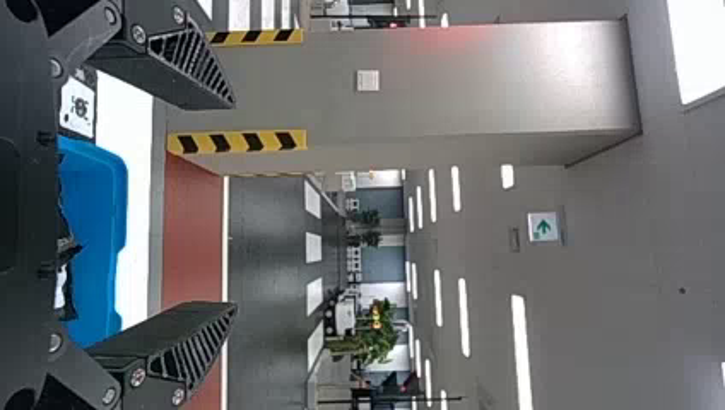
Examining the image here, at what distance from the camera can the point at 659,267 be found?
6.563 ft

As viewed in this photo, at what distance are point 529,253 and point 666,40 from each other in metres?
2.223

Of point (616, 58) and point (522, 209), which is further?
point (522, 209)

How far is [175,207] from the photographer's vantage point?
2.327 metres

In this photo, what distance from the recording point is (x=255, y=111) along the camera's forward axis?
2.119 m

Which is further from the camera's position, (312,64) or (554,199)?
(554,199)

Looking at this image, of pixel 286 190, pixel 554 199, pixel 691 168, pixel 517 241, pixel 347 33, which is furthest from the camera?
pixel 286 190

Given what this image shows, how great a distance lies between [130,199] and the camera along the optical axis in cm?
60.4

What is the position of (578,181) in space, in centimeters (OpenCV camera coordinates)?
(156.6, -15.9, 274.8)

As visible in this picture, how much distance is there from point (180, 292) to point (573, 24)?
2926 mm

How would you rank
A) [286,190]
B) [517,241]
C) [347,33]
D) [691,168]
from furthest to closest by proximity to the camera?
[286,190] → [517,241] → [347,33] → [691,168]

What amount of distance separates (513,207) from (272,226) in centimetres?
282.1

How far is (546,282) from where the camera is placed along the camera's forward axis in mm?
3331

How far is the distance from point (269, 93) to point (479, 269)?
4.267m

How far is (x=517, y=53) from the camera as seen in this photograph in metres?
2.166

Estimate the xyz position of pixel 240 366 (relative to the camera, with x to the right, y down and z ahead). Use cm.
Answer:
(-118.0, 150.7, 340.4)

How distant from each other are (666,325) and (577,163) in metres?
1.241

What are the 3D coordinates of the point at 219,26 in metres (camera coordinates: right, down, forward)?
(-1.207, -1.439, 2.997)

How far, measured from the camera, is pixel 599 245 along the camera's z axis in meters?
2.524

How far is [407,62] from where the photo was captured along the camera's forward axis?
216.2 centimetres

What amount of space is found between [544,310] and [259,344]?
2.875 metres

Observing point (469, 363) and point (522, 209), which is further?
point (469, 363)

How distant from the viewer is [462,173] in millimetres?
6235
